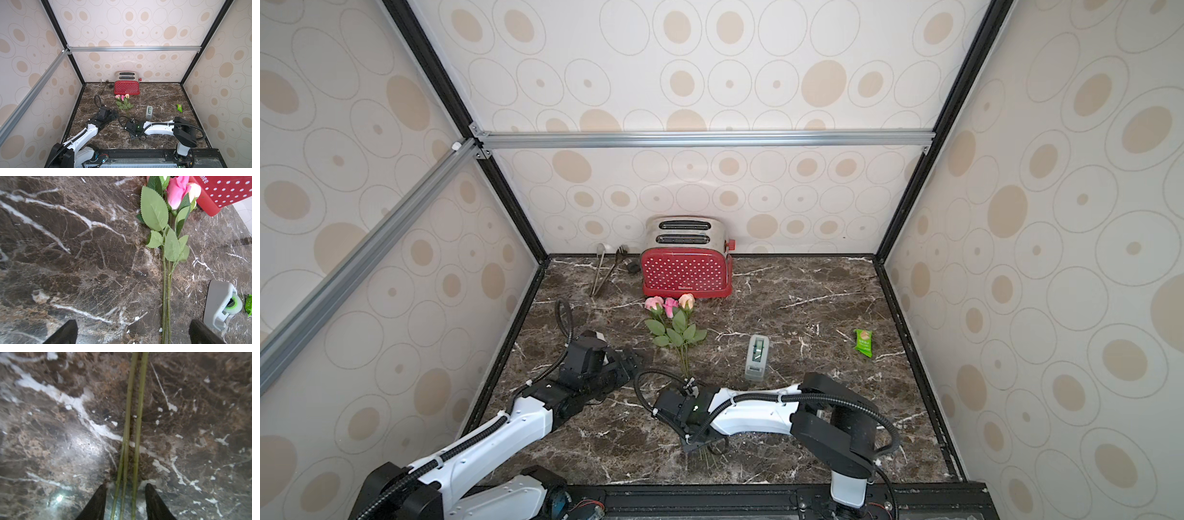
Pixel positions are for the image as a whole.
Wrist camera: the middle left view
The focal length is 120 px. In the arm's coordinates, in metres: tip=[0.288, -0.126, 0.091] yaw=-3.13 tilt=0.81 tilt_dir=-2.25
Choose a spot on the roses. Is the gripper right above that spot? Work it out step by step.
Roses: pixel (177, 191)
Spot straight below the gripper: (99, 305)
Offset right in the image ≈ 0.123 m
Offset up in the image ≈ 0.183 m
Image right, in the arm's axes = (cos(yaw), sin(yaw)) = (cos(-3.13), sin(-3.13)) = (-1.000, -0.012)
Image up, in the arm's axes = (-sin(yaw), cos(yaw)) = (0.012, -1.000)
Move = offset right · image right + offset up · image up = 0.123 · (-1.000, -0.012) + 0.183 · (0.012, -1.000) = (-0.121, -0.184) m
New position = tip + move = (0.288, -0.126) + (-0.121, -0.184) = (0.167, -0.310) m
Distance to move = √((-0.121)² + (-0.184)²) = 0.220 m
Lined up (within 0.02 m)? 0.220 ≥ 0.02, so no
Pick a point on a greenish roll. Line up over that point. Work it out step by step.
Greenish roll: pixel (236, 307)
Spot straight below the gripper: (99, 305)
Offset right in the image ≈ 0.323 m
Offset up in the image ≈ -0.036 m
Image right, in the arm's axes = (cos(yaw), sin(yaw)) = (cos(-3.13), sin(-3.13)) = (-1.000, -0.012)
Image up, in the arm's axes = (-sin(yaw), cos(yaw)) = (0.012, -1.000)
Move = offset right · image right + offset up · image up = 0.323 · (-1.000, -0.012) + (-0.036) · (0.012, -1.000) = (-0.323, 0.032) m
New position = tip + move = (0.288, -0.126) + (-0.323, 0.032) = (-0.035, -0.094) m
Distance to move = √((-0.323)² + 0.032²) = 0.325 m
Lined up before moving (within 0.02 m)? 0.325 ≥ 0.02, so no
